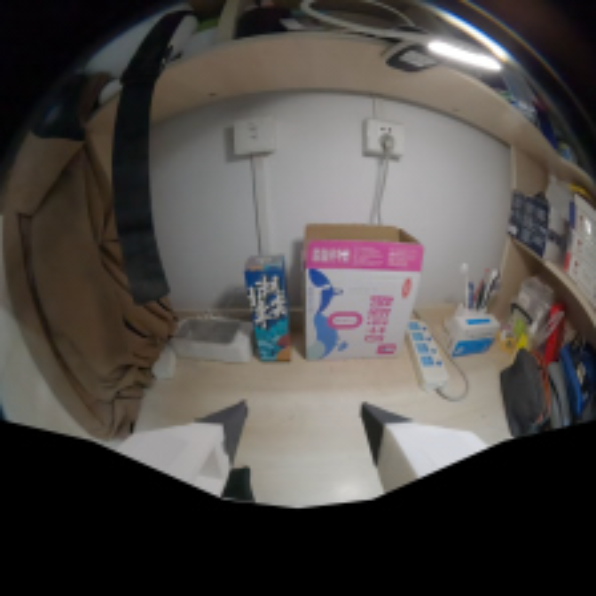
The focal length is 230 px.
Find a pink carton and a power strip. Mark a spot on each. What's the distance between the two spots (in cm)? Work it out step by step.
Pink carton: pixel (360, 286), depth ~ 41.2 cm
Power strip: pixel (432, 371), depth ~ 42.3 cm
Offset in the image plane ~ 25.0 cm
Depth offset = 42.3 - 41.2 = 1.1 cm
Total distance = sqrt(offset in the image plane**2 + depth offset**2) = sqrt(25.0**2 + 1.1**2) = 25.0 cm
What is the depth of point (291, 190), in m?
0.503
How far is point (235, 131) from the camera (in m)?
0.389
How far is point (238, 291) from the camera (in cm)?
64.4
